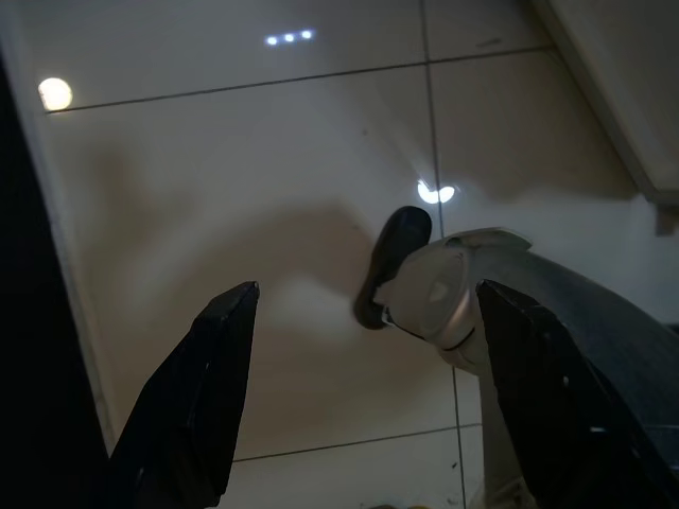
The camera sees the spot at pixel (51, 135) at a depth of 54.4 cm.
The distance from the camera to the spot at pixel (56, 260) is 56.0 cm.
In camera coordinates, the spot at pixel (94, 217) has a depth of 56.1 cm.
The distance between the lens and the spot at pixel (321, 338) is 61.8 cm.
